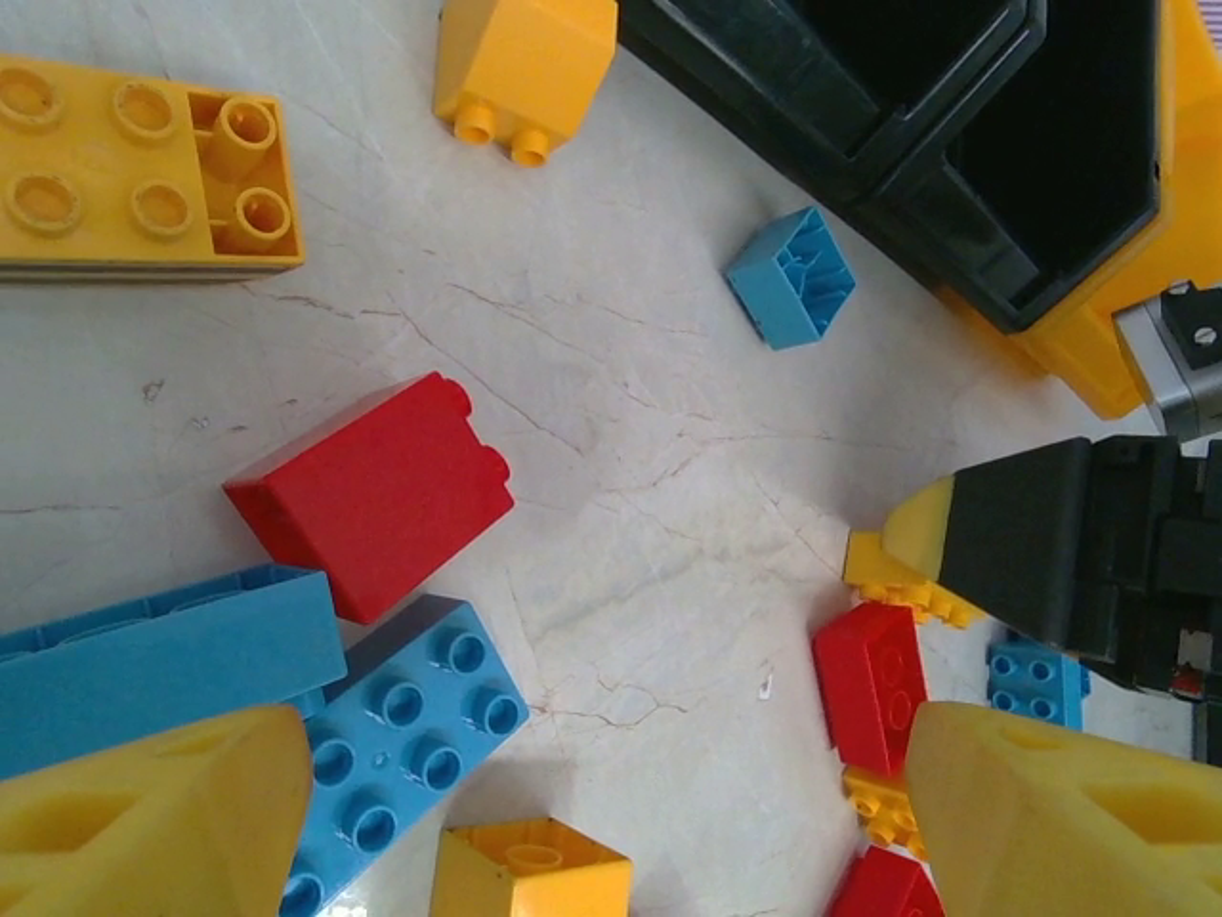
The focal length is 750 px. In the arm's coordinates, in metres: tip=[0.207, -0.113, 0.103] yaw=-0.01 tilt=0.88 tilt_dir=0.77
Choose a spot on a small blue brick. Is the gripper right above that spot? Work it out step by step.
Small blue brick: at (426, 705)
Spot straight below the gripper: (374, 678)
Error right in the image ≈ 0.010 m
Error up in the image ≈ -0.007 m
Image right, in the arm's axes = (cos(yaw), sin(yaw)) = (cos(-0.01), sin(-0.01)) = (1.000, -0.010)
Image up, in the arm's axes = (-sin(yaw), cos(yaw)) = (0.010, 1.000)
Move = error right · image right + error up · image up = 0.010 · (1.000, -0.010) + (-0.007) · (0.010, 1.000) = (0.010, -0.007) m
New position = tip + move = (0.207, -0.113) + (0.010, -0.007) = (0.217, -0.120) m
Length of the move = √(0.010² + (-0.007)²) = 0.012 m
Lined up (within 0.02 m)? 0.012 < 0.02, so yes
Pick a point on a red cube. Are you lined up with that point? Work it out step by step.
Red cube: at (379, 495)
Spot straight below the gripper: (374, 678)
Error right in the image ≈ -0.006 m
Error up in the image ≈ 0.034 m
Image right, in the arm's axes = (cos(yaw), sin(yaw)) = (cos(-0.01), sin(-0.01)) = (1.000, -0.010)
Image up, in the arm's axes = (-sin(yaw), cos(yaw)) = (0.010, 1.000)
Move = error right · image right + error up · image up = -0.006 · (1.000, -0.010) + 0.034 · (0.010, 1.000) = (-0.006, 0.034) m
New position = tip + move = (0.207, -0.113) + (-0.006, 0.034) = (0.201, -0.079) m
Length of the move = √((-0.006)² + 0.034²) = 0.035 m
Lined up (within 0.02 m)? 0.035 ≥ 0.02, so no
